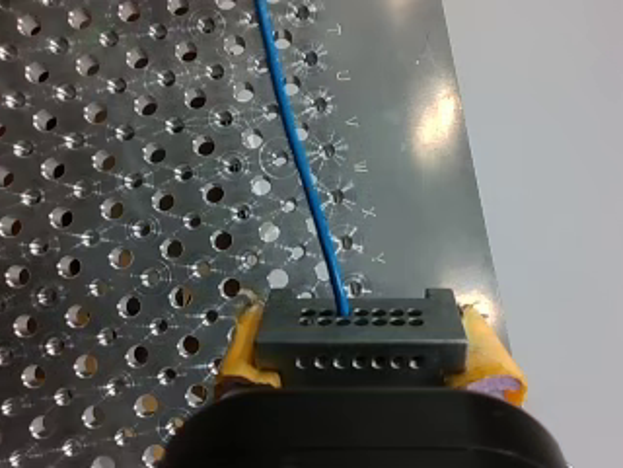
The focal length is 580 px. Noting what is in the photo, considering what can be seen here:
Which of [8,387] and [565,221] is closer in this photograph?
[8,387]

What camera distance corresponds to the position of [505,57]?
0.265 meters

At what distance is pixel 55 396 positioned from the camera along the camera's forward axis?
236mm

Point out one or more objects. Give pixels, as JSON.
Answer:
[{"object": "connector", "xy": [361, 338]}, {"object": "blue cable", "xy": [300, 162]}]

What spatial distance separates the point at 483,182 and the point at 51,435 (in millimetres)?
207

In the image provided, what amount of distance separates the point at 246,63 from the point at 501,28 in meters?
0.117

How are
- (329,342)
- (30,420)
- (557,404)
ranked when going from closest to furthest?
1. (329,342)
2. (30,420)
3. (557,404)

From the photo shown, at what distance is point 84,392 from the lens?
23.6cm

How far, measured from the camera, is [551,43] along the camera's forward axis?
0.876ft

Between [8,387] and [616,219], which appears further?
[616,219]

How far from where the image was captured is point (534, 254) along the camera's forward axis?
259 millimetres

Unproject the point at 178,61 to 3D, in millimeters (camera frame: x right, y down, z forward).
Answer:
(-55, -71, 251)

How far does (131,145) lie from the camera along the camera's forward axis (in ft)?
0.809

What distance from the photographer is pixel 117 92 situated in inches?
9.81

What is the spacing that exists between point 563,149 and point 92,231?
208 millimetres

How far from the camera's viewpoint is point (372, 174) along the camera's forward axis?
25.0 cm

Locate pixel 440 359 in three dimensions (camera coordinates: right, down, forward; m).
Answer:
(0.025, 0.025, 0.113)

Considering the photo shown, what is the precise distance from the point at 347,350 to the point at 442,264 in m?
0.143
